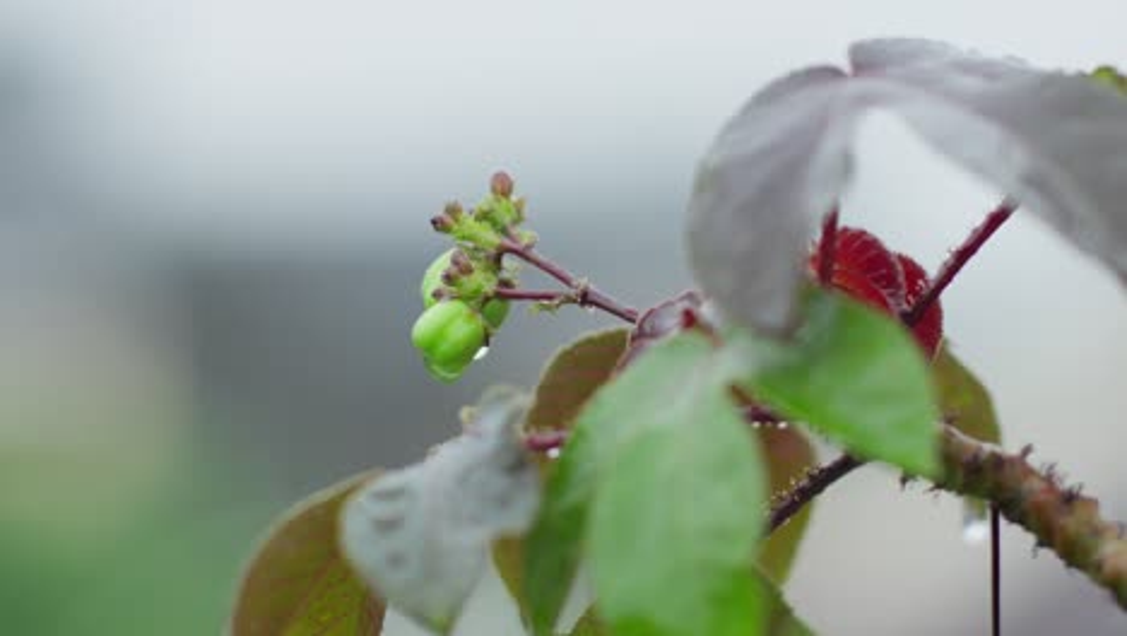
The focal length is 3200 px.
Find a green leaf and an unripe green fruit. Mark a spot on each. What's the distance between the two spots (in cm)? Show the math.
Green leaf: pixel (559, 415), depth ≈ 44.1 cm
Unripe green fruit: pixel (449, 338), depth ≈ 45.1 cm
Difference in the image plane ≈ 1.9 cm
Depth difference = 45.1 - 44.1 = 1.0 cm
Straight-line distance = √(difference in the image plane² + depth difference²) = √(1.9² + 1.0²) = 2.1 cm
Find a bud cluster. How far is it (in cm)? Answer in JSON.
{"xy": [468, 280], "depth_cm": 44.8}
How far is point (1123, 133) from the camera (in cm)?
35.9
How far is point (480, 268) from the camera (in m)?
0.45
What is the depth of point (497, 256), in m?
0.45
